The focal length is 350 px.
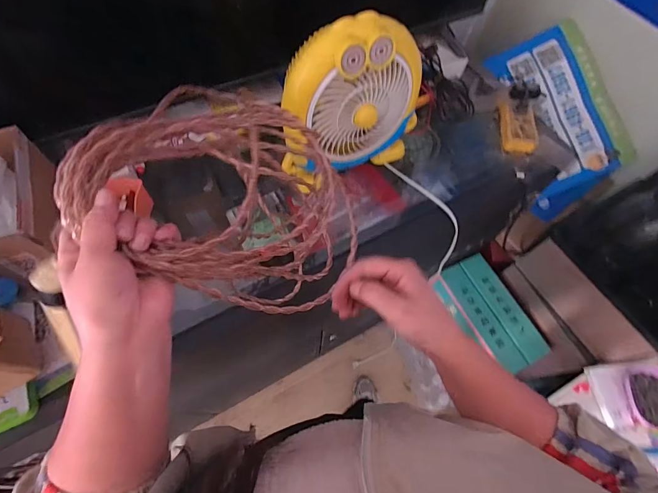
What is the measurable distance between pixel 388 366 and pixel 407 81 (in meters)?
1.046

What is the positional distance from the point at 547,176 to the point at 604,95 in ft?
1.085

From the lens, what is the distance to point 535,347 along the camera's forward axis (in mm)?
974

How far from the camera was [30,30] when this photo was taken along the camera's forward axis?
0.651m

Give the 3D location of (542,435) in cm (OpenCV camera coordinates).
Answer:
(18.8, 16.7, 31.5)

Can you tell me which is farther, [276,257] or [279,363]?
[279,363]

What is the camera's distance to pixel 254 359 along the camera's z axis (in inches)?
34.72

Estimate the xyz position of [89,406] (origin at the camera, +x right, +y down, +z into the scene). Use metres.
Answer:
(-0.169, 0.112, 0.246)

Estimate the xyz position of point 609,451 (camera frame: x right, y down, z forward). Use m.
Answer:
(0.233, 0.170, 0.298)

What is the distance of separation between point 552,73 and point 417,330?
0.885 metres

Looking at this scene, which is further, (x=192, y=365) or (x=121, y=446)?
(x=192, y=365)

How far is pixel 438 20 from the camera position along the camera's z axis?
79.4cm

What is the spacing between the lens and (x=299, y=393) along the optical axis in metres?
1.322

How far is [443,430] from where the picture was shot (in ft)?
0.961

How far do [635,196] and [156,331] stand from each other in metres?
0.932

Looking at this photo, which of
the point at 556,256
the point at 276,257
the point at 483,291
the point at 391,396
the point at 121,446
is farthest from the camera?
the point at 391,396

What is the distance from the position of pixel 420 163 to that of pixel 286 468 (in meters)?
0.867

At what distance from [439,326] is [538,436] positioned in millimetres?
125

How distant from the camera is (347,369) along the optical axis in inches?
53.10

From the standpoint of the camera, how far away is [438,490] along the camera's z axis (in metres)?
0.219

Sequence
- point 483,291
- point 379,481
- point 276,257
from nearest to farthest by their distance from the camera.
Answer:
1. point 379,481
2. point 276,257
3. point 483,291

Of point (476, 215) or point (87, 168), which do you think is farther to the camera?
point (476, 215)

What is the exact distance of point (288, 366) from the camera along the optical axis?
1.018 meters
